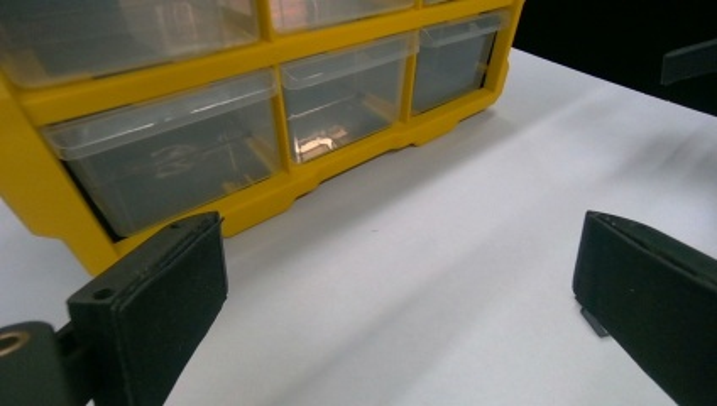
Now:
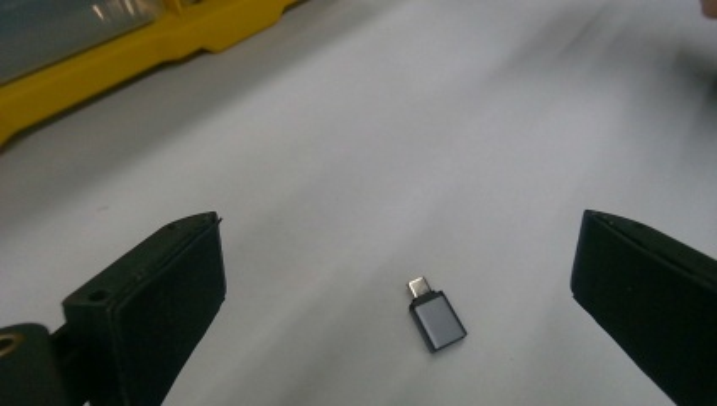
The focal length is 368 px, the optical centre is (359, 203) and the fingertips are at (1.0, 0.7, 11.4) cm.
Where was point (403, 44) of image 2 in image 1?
[542, 150]
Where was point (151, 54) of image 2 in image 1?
[388, 145]
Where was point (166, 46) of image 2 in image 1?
[398, 141]
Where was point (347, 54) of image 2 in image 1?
[504, 154]
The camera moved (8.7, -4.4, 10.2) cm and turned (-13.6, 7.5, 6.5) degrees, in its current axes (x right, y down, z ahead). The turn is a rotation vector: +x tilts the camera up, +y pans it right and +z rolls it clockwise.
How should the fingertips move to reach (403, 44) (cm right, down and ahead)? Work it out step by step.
Same point in image 1: (542, 150)
Lens distortion: small
Corrected for the turn = (542, 150) rotated by (13.6, -7.5, -6.5) degrees = (483, 43)
Disparity in x = 483 - 403 = 80 px
Pixels from centre = 483 - 359 = 124 px
Depth = (focal length × move right - pixels from centre × move ahead) / disparity = (368 × 8.7 - 124 × 10.2) / 80 = (3201.6 - 1264.8) / 80 = 1936.8 / 80 = 24.2 cm
Right of the camera = (x - centre x) × depth / focal length = (403 - 359) × 24.2 / 368 = 2.9 cm
Down from the camera = (y - centre y) × depth / focal length = (44 - 203) × 24.2 / 368 = -10.5 cm
From the fingertips = (right, down, depth) - fingertips = (2.9, -10.5, 24.2) - (1.0, 0.7, 11.4) = (1.9, -11.2, 12.8) cm
Is that point where the fingertips would close? no
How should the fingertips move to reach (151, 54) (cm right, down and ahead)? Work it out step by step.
Same point in image 1: (388, 145)
Lens distortion: small
Corrected for the turn = (388, 145) rotated by (13.6, -7.5, -6.5) degrees = (328, 50)
Disparity in x = 328 - 151 = 177 px
Pixels from centre = 328 - 359 = -31 px
Depth = (focal length × move right - pixels from centre × move ahead) / disparity = (368 × 8.7 - (-31) × 10.2) / 177 = (3201.6 - (-316.2)) / 177 = 3517.8 / 177 = 19.9 cm
Right of the camera ≈ -11.4 cm
Down from the camera ≈ -8.1 cm
From the fingertips = (right, down, depth) - fingertips = (-11.4, -8.1, 19.9) - (1.0, 0.7, 11.4) = (-12.4, -8.8, 8.5) cm
Is that point where the fingertips would close? no
